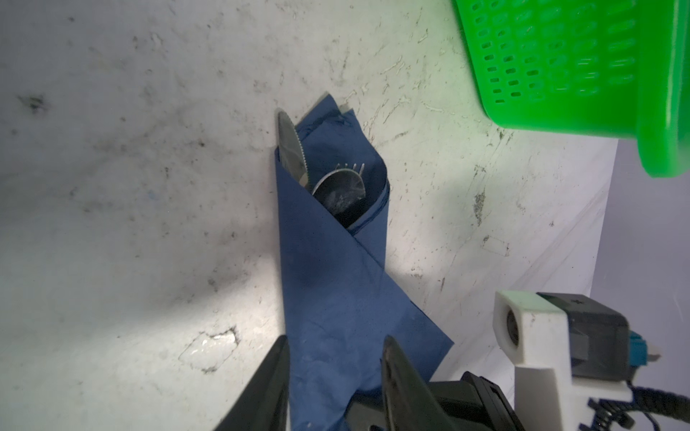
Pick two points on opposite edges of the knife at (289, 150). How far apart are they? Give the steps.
True size: about 3.4 cm
Endpoints: (280, 109), (297, 181)
Size in the image = sqrt((297 - 280)^2 + (181 - 109)^2) = 74 px
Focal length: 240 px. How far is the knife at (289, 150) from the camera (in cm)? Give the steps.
Distance = focal length * true size / size in the image = 240 * 3.4 / 74 = 11.0 cm
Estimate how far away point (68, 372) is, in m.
0.092
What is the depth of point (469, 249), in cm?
21.1
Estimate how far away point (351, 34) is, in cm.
13.0
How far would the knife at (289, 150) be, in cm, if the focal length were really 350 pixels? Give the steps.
Distance = focal length * true size / size in the image = 350 * 3.4 / 74 = 16.1 cm
